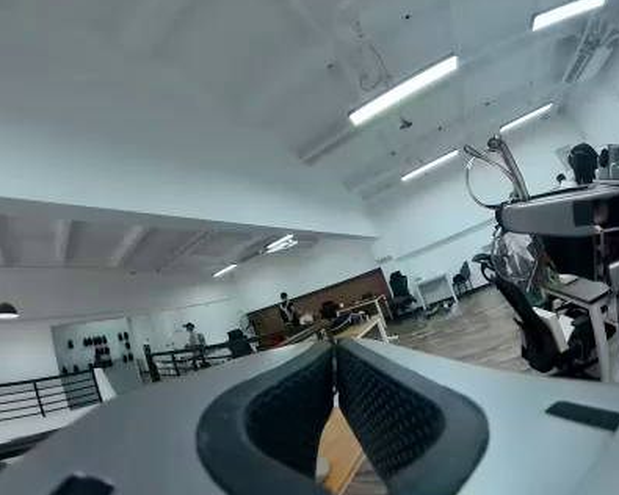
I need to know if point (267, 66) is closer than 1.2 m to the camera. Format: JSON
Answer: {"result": false}
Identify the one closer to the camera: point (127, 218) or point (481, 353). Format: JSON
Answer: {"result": "point (127, 218)"}
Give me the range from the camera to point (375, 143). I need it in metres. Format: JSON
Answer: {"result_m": 4.09}
